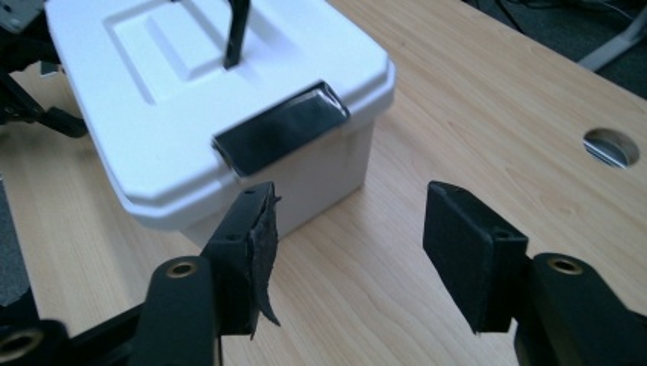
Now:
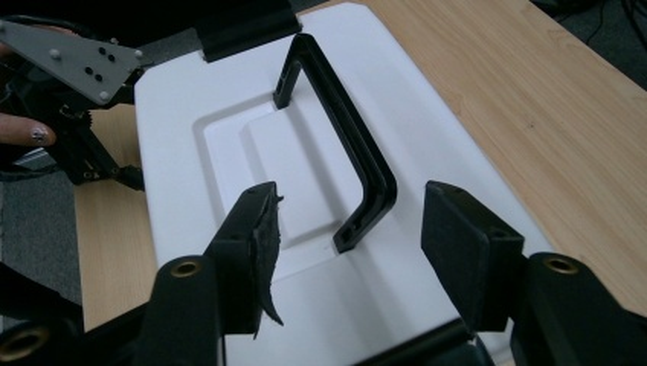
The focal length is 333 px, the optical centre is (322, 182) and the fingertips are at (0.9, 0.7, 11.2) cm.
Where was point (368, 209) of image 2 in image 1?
[235, 20]
